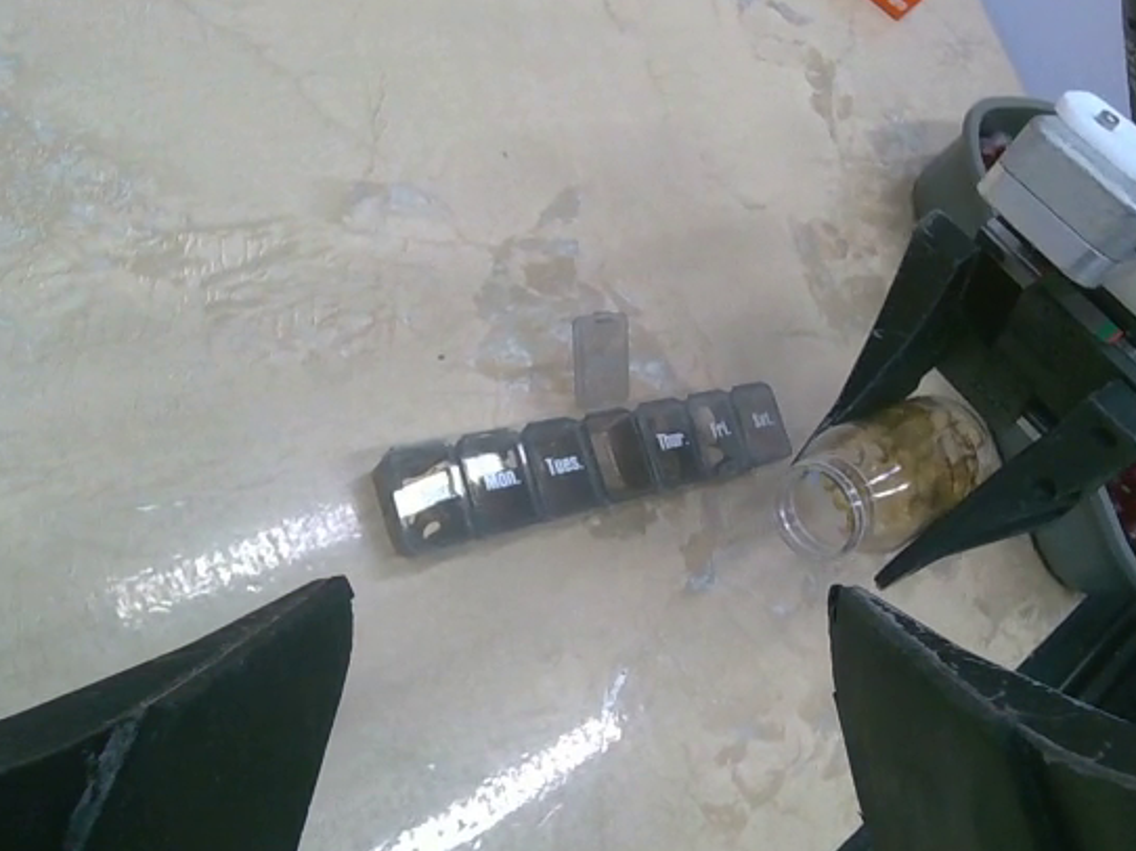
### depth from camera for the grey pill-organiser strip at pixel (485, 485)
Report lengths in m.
About 0.305 m.

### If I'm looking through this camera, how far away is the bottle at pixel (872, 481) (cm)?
It's 28.4 cm away.

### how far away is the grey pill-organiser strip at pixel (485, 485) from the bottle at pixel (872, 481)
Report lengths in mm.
About 140 mm.

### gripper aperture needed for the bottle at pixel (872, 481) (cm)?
Best guess: 4.6 cm.

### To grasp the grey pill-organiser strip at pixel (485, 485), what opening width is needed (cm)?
The grey pill-organiser strip at pixel (485, 485): about 3.8 cm.

